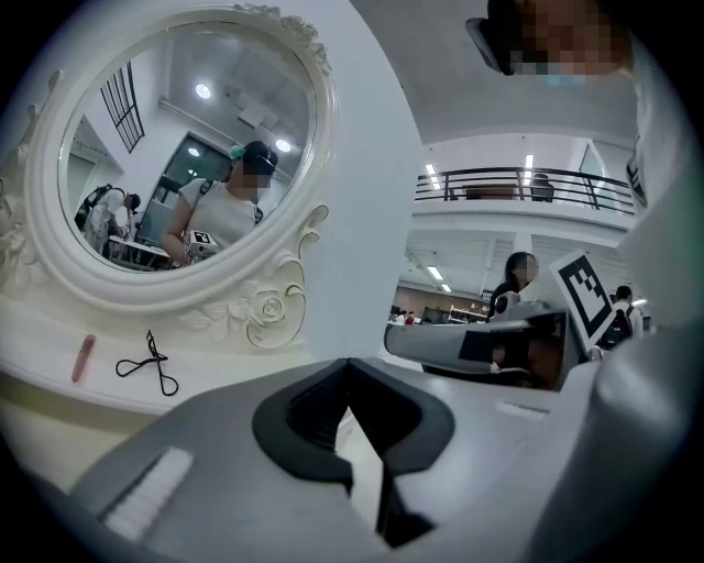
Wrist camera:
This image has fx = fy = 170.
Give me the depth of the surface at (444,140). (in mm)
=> Its depth is about 2849 millimetres.
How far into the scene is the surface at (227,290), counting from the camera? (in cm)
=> 22.3 centimetres.
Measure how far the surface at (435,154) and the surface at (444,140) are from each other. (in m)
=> Close to 0.419 metres.
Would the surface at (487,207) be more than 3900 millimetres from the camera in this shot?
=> No.
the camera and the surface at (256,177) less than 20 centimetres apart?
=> No.
